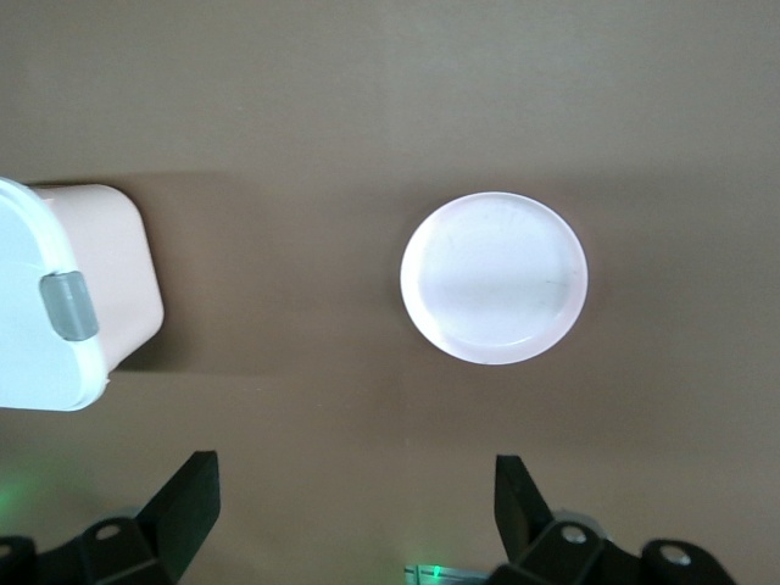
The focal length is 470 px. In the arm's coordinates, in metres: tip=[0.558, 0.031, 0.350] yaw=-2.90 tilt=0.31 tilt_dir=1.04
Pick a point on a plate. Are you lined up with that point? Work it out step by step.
Plate: at (494, 267)
Spot straight below the gripper: (453, 242)
Gap right in the picture ≈ 0.042 m
Gap up in the picture ≈ -0.025 m
Picture right, in the arm's axes = (cos(yaw), sin(yaw)) = (cos(-2.90), sin(-2.90)) = (-0.971, -0.239)
Picture up, in the arm's axes = (-sin(yaw), cos(yaw)) = (0.239, -0.971)
Move = gap right * picture right + gap up * picture up = 0.042 * (-0.971, -0.239) + (-0.025) * (0.239, -0.971) = (-0.047, 0.014) m
Goal = tip + move = (0.558, 0.031) + (-0.047, 0.014) = (0.511, 0.045) m
Length of the move = sqrt((-0.047)^2 + 0.014^2) = 0.049 m
Lined up (within 0.02 m)? 0.049 >= 0.02, so no
